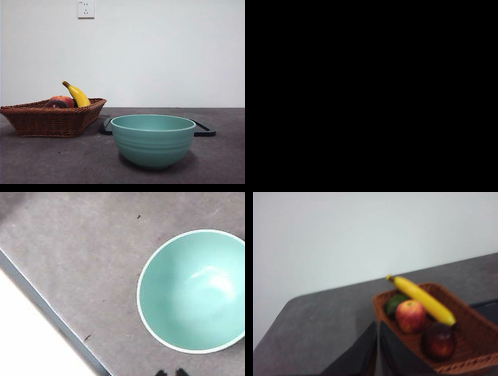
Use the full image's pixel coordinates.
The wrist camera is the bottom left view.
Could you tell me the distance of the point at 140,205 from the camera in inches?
17.32

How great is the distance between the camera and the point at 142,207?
0.438m

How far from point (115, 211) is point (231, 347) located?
224 millimetres

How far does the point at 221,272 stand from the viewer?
0.364 metres

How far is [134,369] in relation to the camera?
14.49 inches

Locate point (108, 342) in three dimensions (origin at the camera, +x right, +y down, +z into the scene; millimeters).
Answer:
(-15, 64, 391)

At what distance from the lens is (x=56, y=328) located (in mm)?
424

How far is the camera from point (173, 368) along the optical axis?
35.4cm

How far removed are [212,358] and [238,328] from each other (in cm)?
4.4

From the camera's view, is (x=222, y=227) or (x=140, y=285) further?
(x=222, y=227)

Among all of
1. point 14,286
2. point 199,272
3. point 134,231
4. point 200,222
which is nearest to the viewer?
point 199,272

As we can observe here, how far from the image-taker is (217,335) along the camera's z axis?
336 millimetres

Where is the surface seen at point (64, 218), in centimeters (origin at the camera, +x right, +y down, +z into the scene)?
(-7.4, -8.5, 47.8)

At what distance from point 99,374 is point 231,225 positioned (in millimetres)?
219

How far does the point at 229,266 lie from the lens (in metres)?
0.357

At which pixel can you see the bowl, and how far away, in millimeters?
[201, 289], 369 millimeters

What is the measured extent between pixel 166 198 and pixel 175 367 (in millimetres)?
205
